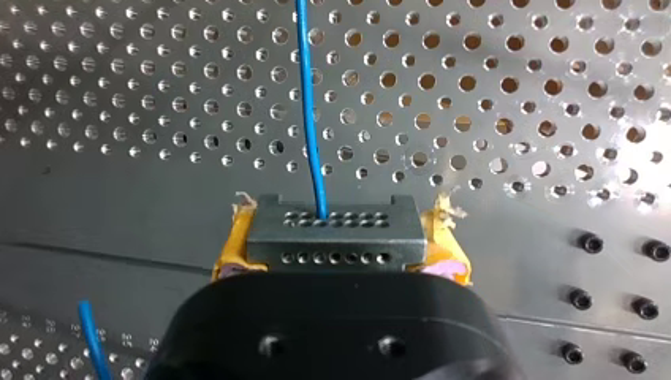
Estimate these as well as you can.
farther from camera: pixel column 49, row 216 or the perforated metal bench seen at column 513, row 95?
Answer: pixel column 49, row 216
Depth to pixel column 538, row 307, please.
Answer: 25.0cm
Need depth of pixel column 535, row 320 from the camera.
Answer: 25.1cm
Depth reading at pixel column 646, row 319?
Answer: 23.6cm
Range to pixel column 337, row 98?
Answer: 25.3cm
